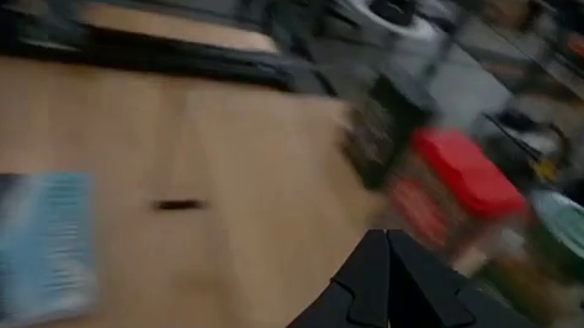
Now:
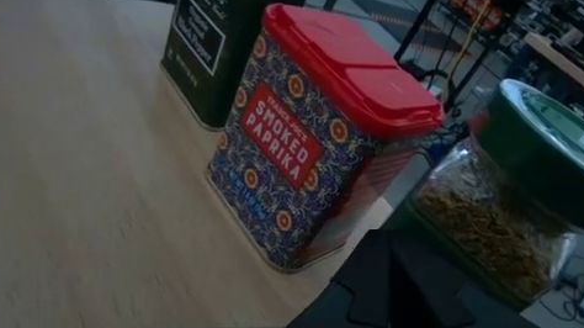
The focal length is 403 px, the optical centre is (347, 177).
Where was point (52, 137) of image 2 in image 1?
[288, 195]
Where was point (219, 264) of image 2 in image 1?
hidden
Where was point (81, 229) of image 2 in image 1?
[307, 249]
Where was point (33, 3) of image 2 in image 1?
[269, 108]
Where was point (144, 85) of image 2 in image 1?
[329, 162]
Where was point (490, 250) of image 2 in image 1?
[536, 287]
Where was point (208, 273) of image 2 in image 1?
hidden
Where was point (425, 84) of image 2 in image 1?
[537, 137]
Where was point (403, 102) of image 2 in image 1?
[495, 198]
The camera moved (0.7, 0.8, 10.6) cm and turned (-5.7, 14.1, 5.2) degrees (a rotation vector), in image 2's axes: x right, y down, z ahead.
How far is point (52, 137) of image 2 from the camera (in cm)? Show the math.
Same point in image 1: (288, 195)
Lens distortion: small
With the camera's turn undone = (288, 195) rotated by (5.7, -14.1, -5.2) degrees = (181, 165)
Shift in x = 181 - 52 = 129 px
Pixels from centre = 181 - 347 = -166 px
Depth = (focal length × move right - pixels from centre × move ahead) / shift = (403 × 0.7 - (-166) × 10.6) / 129 = (282.1 - (-1759.6)) / 129 = 2041.7 / 129 = 15.8 cm
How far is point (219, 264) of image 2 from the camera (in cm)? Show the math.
Same point in image 1: hidden, so can't triangulate
Depth ≈ 15.0 cm
